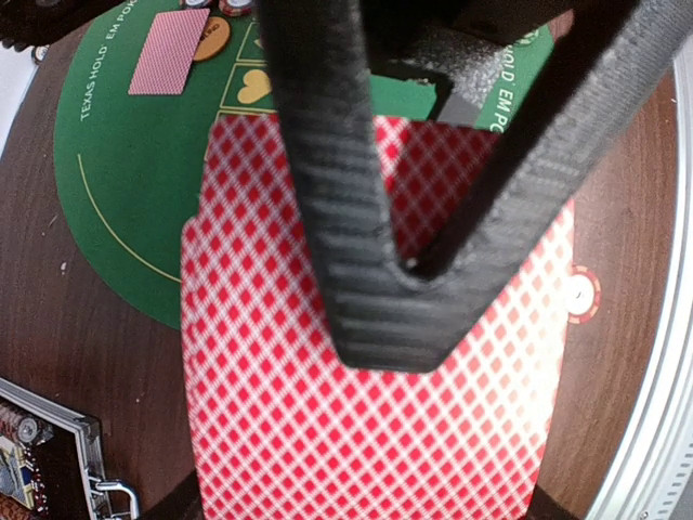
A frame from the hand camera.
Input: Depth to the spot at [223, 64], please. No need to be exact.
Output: about 26 centimeters
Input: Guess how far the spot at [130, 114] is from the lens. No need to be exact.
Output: about 26 centimeters
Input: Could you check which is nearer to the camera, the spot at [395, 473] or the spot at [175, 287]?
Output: the spot at [395, 473]
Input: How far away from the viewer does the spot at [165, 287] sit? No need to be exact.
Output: about 25 centimeters
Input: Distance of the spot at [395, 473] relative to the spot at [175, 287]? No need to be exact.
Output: about 25 centimeters
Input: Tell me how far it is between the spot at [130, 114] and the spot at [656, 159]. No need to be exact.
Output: about 48 centimeters
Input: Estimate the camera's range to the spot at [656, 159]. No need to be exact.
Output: about 24 centimeters
